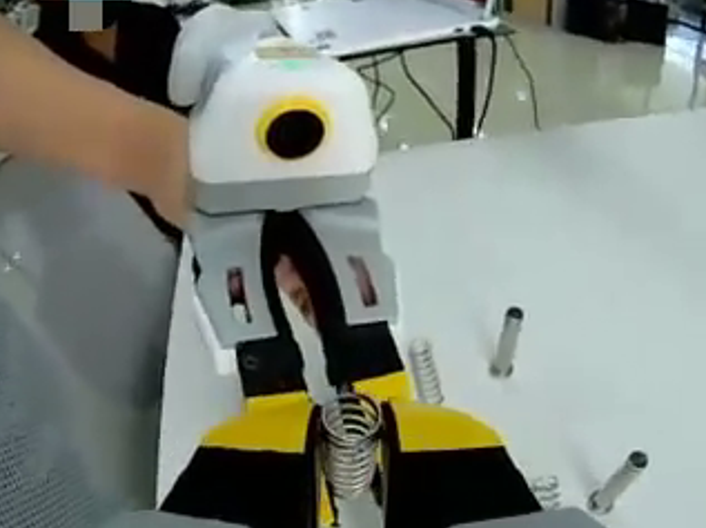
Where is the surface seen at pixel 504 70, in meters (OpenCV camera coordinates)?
(1.269, -1.560, 3.519)

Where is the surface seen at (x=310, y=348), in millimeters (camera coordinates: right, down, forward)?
(-31, 63, 347)

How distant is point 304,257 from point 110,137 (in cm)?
13.6

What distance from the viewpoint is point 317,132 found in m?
0.17

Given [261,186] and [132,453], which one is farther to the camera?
[132,453]

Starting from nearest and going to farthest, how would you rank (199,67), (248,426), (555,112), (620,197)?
(248,426) < (199,67) < (620,197) < (555,112)

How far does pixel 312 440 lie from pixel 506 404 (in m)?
0.23

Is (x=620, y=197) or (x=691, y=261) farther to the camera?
(x=620, y=197)

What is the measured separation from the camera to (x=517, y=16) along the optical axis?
4.68 m

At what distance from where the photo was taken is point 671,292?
1.137ft

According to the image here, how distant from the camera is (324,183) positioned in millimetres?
189

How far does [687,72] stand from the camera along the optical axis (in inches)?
135.22

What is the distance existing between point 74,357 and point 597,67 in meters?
4.37

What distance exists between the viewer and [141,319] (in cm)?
36.7

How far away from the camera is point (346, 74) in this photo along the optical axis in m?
0.16

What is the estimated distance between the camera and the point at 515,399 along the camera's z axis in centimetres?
29.3

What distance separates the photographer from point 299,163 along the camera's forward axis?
0.18 meters

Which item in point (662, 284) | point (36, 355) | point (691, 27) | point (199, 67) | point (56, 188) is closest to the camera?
point (199, 67)

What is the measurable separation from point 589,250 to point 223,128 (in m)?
0.36

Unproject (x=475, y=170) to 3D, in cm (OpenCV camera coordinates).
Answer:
(14.6, -10.8, 53.9)

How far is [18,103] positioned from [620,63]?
4.66 meters

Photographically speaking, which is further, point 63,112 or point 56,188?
point 56,188

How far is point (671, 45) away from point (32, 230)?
5.84 metres
